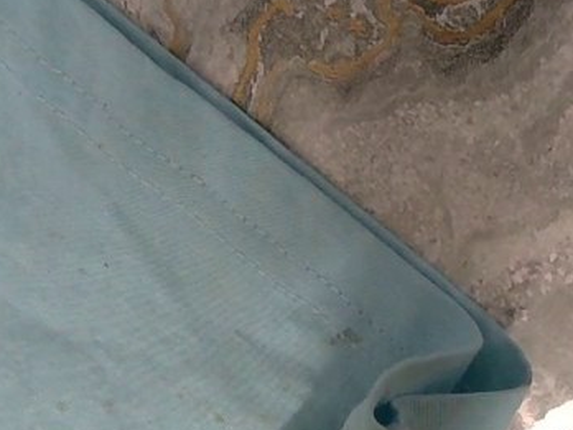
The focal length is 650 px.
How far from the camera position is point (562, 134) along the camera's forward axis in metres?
0.109

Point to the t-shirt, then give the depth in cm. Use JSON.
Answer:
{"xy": [69, 289], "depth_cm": 13.9}

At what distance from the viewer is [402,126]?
0.116m

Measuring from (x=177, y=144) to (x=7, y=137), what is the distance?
1.36 inches

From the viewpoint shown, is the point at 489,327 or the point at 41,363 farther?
the point at 41,363

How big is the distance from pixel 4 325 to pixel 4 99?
48 mm

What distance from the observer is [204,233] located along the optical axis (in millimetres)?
129

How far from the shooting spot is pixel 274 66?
0.120m

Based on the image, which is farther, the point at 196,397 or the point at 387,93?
the point at 196,397

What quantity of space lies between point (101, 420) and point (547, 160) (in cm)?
10.9

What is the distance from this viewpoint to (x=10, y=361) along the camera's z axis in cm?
14.7

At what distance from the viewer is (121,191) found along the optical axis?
13.1cm

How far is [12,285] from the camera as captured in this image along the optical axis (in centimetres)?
14.2

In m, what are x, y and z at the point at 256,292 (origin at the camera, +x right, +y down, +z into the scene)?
(-0.006, 0.015, 0.129)

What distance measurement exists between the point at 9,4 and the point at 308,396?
0.307 ft

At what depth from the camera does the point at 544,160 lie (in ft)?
0.364

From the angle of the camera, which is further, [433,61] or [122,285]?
[122,285]

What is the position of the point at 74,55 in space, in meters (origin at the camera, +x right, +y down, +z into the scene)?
(-0.039, -0.029, 0.127)
